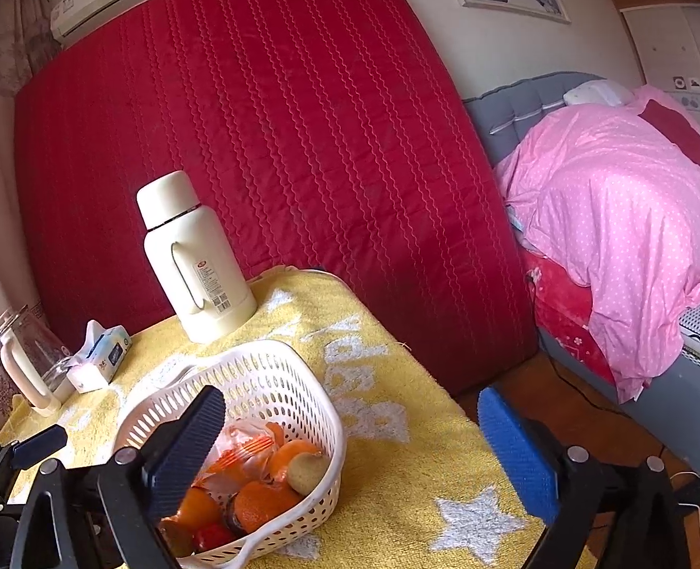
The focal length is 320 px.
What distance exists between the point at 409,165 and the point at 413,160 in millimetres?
23

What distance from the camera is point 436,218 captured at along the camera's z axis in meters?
0.980

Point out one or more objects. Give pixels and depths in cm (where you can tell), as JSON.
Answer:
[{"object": "basket", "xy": [296, 374], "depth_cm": 21.4}, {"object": "pink quilt", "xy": [625, 250]}]

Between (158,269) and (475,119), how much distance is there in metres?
1.305

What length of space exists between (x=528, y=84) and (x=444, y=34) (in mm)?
494

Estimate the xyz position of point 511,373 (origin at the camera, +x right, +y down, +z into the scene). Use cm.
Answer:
(61.8, 33.5, 106.8)

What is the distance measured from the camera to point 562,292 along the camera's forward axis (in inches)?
35.27

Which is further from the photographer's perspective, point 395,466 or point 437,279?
point 437,279

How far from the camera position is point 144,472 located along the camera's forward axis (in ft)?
0.190

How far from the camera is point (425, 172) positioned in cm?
96.4

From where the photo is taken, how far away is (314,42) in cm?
86.6

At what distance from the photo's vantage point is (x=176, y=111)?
820 millimetres

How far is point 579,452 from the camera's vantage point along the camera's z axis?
6.1 centimetres

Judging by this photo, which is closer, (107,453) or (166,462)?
(166,462)

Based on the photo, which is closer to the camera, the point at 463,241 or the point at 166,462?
the point at 166,462

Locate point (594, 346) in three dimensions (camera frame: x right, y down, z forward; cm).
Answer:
(75.5, 18.1, 74.9)

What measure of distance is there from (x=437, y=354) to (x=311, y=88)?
3.235ft

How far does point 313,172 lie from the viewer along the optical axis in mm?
924
